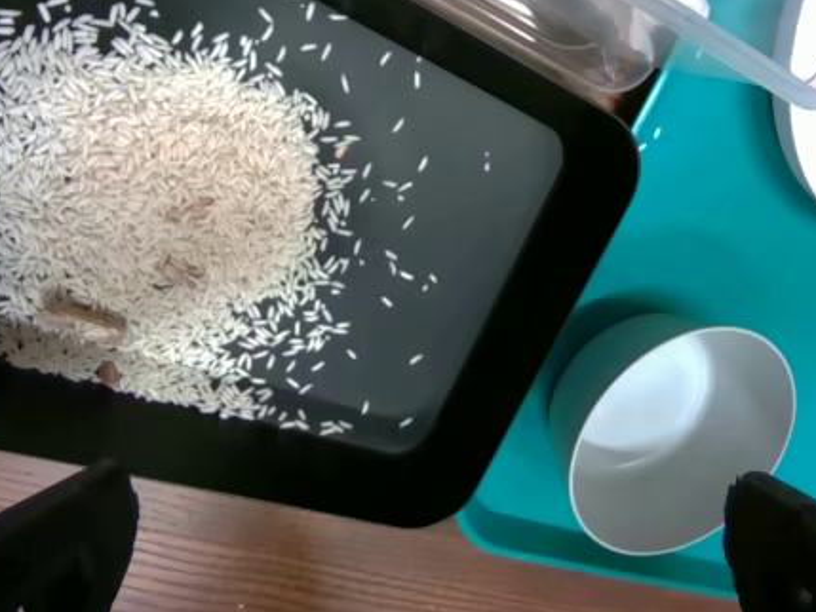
By how much should the gripper move forward to bring its tips level with the black tray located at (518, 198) in inches? Answer: Around 7.3 inches to go.
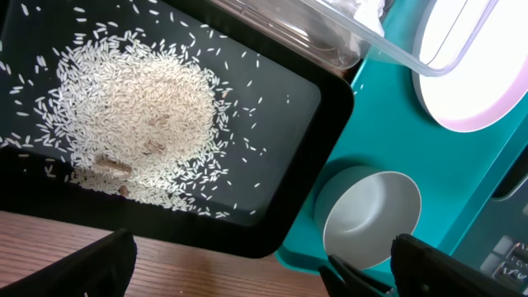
By how much should the gripper move forward to bring its tips level with the teal tray located at (457, 163) in inches? Answer: Around 9.7 inches to go.
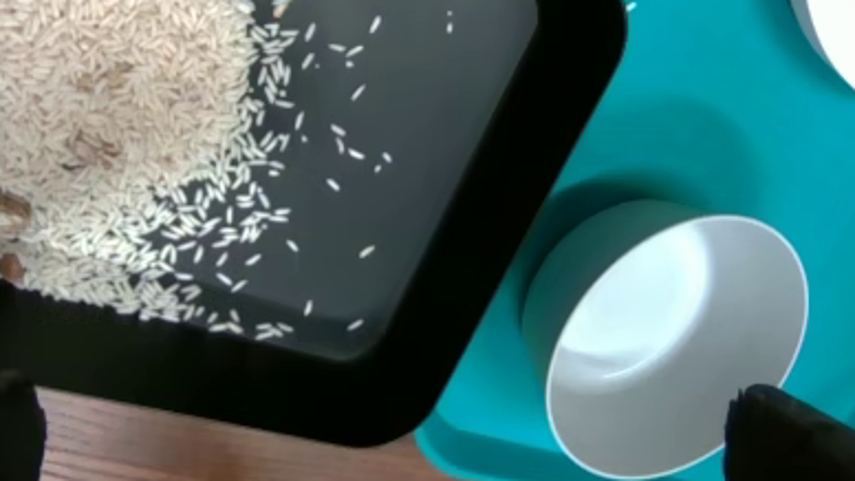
By how much should the gripper move forward to bring its tips level with the black tray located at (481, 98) in inches? Answer: Around 7.2 inches to go.
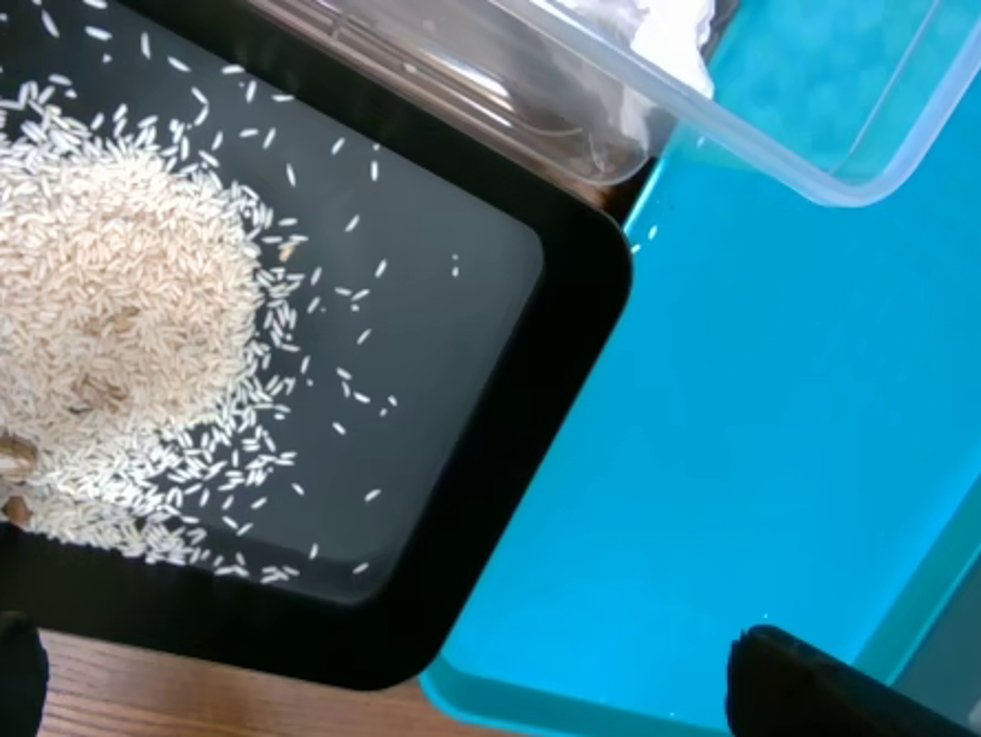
By how much should the gripper move forward to bring its tips level with the teal tray located at (841, 382) in inches? Answer: Around 9.2 inches to go.
